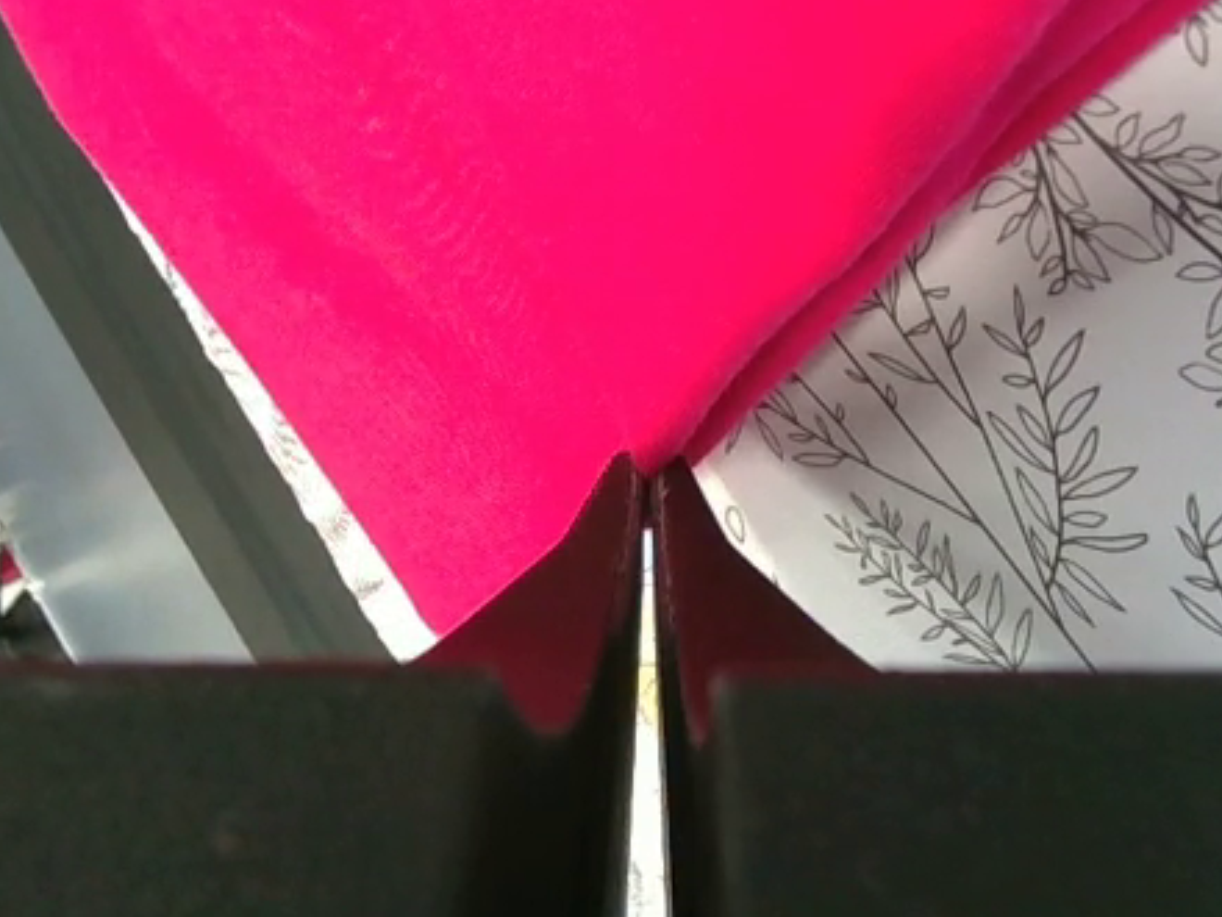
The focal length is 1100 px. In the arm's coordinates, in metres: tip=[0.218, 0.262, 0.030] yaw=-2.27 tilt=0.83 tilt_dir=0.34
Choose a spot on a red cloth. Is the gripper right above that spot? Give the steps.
Red cloth: at (531, 29)
Going straight down, the gripper lands at: (735, 422)
Error right in the image ≈ -0.021 m
Error up in the image ≈ 0.056 m
Image right, in the arm's axes = (cos(yaw), sin(yaw)) = (cos(-2.27), sin(-2.27)) = (-0.644, -0.765)
Image up, in the arm's axes = (-sin(yaw), cos(yaw)) = (0.765, -0.644)
Move = error right × image right + error up × image up = -0.021 × (-0.644, -0.765) + 0.056 × (0.765, -0.644) = (0.056, -0.020) m
Target = tip + move = (0.218, 0.262) + (0.056, -0.020) = (0.274, 0.242) m
Length of the move = √(0.056² + (-0.020)²) = 0.059 m
Lined up (within 0.02 m)? 0.059 ≥ 0.02, so no
